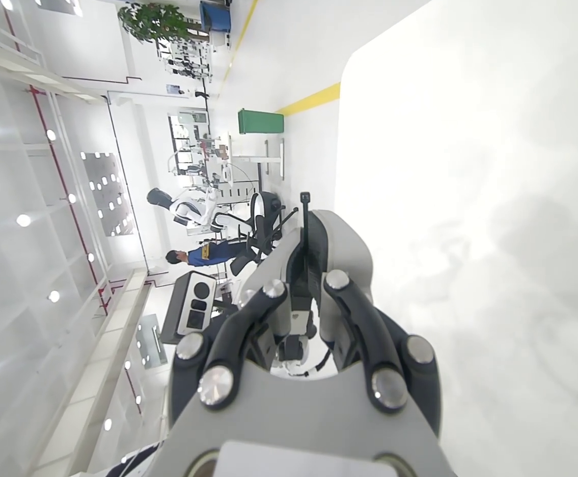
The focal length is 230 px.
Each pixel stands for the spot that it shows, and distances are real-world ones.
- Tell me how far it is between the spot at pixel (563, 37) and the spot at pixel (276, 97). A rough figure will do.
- ~289 cm
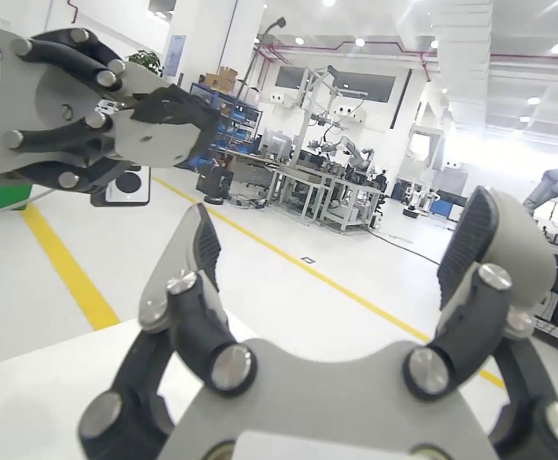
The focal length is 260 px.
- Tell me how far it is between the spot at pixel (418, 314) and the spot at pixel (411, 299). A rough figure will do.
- ~26 cm
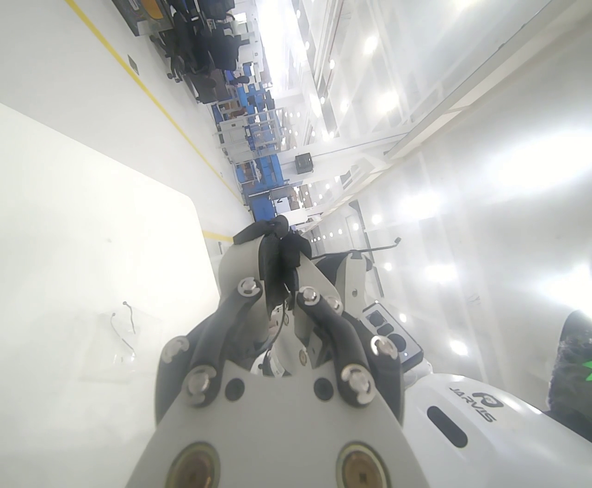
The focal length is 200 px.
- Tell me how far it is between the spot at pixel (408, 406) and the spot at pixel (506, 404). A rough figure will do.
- ~14 cm
